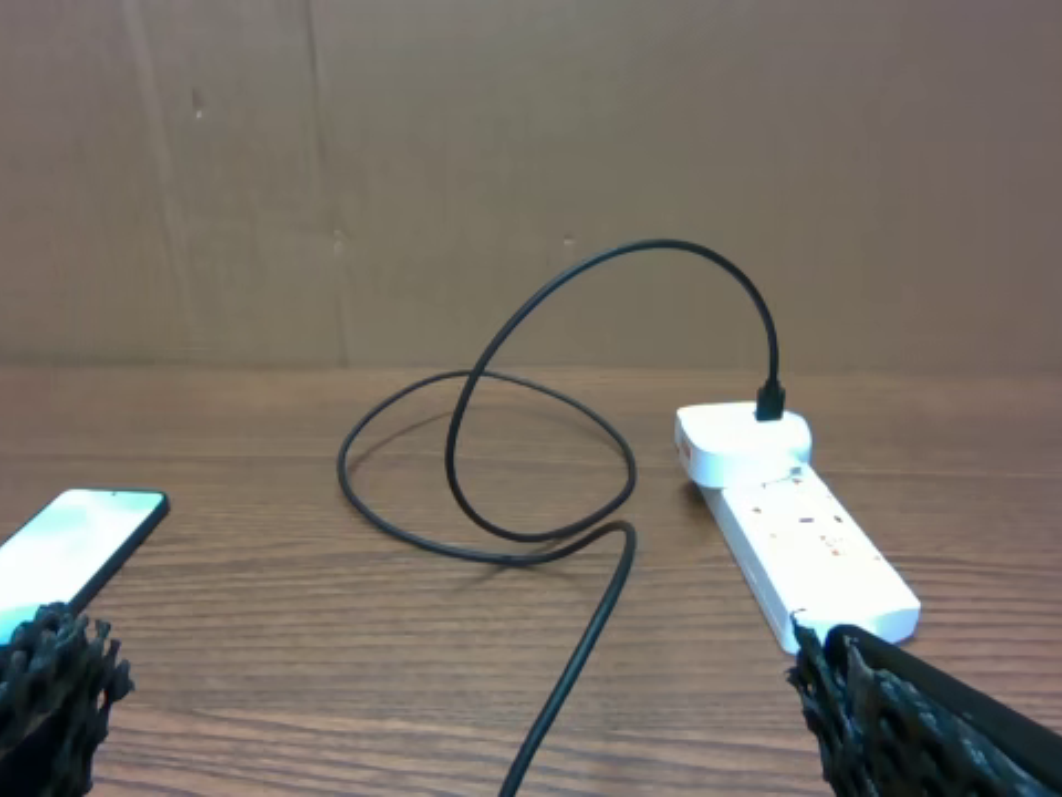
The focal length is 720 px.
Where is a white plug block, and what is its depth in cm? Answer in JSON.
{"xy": [821, 578], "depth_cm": 33.5}
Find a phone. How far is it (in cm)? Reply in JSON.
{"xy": [60, 556], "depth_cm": 39.6}
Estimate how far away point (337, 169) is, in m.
0.570
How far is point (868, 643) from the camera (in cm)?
8.6
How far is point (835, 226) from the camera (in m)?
0.551
